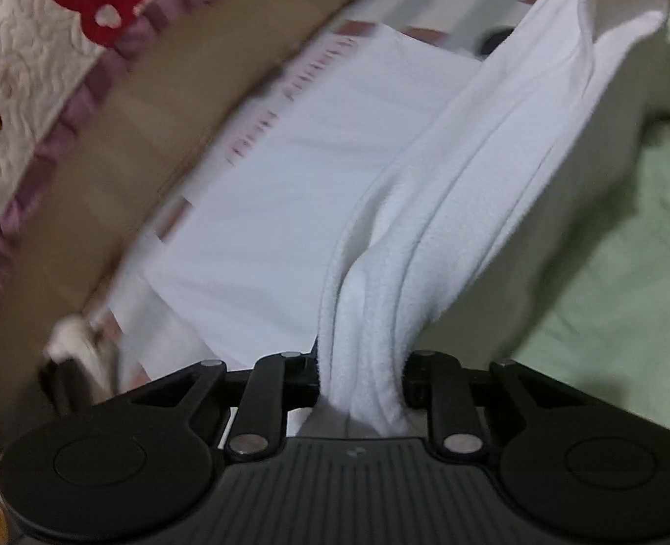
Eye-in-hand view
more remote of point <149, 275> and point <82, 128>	point <149, 275>
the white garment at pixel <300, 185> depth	44.2 centimeters
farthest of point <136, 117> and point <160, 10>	point <136, 117>
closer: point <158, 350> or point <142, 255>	point <158, 350>
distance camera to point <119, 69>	37.4 centimeters
